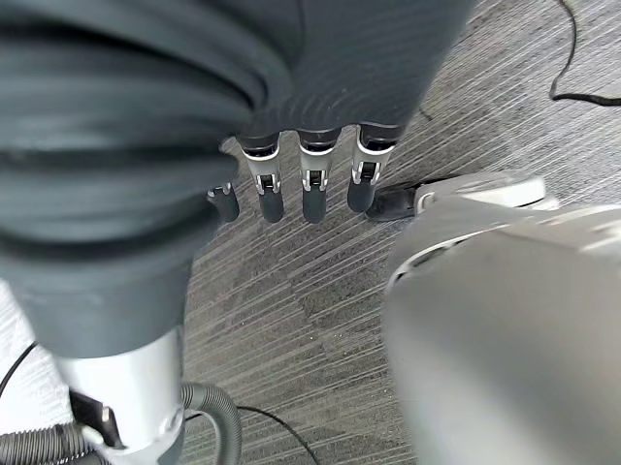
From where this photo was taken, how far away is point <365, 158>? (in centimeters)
Point <365, 158> sits 16.9 centimeters from the camera.

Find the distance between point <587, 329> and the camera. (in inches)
Along the camera's viewing axis, point <587, 329> is 4.4 inches out.

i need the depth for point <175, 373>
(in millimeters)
Relative to the camera, point <175, 373> sits at a depth of 79 millimeters.

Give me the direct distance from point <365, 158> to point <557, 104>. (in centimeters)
Measured in 3D, the distance from point <365, 158> to point <557, 104> is 55.7 centimeters.

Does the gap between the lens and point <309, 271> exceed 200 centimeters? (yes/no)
No.

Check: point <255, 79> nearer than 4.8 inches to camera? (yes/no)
Yes.

